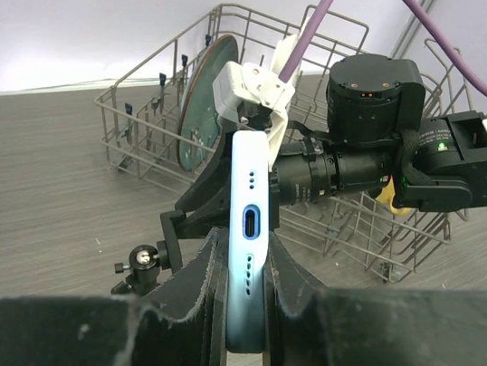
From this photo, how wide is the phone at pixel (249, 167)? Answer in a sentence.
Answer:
The phone at pixel (249, 167) measures 1.2 cm across.
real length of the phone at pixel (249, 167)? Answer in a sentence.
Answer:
A ruler laid along the phone at pixel (249, 167) would read about 7.0 cm.
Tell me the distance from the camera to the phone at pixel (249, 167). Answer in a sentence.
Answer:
The distance from the camera to the phone at pixel (249, 167) is 11.5 cm.
